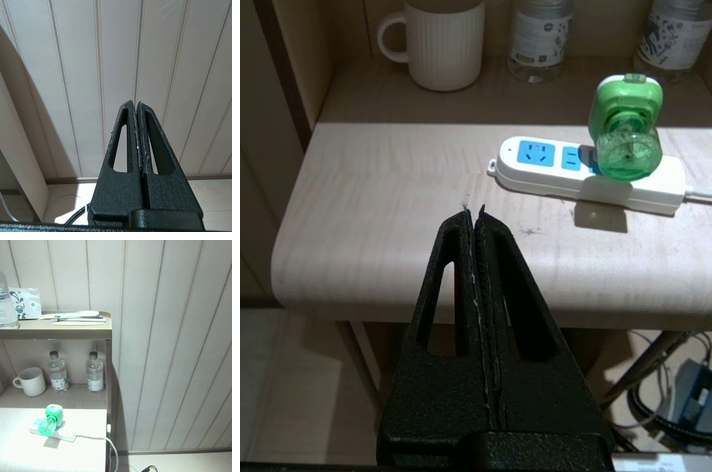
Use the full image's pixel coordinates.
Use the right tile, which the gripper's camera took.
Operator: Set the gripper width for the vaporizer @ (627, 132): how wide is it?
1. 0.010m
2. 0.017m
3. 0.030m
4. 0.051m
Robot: 4
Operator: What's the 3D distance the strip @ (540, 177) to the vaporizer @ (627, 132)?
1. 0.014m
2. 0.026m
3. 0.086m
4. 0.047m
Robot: 3
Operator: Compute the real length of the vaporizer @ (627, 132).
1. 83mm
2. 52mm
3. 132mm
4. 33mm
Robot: 1
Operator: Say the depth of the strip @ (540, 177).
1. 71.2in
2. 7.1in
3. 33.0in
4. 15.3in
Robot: 4
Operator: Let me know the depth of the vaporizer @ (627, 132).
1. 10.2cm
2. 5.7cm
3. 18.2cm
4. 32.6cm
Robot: 4
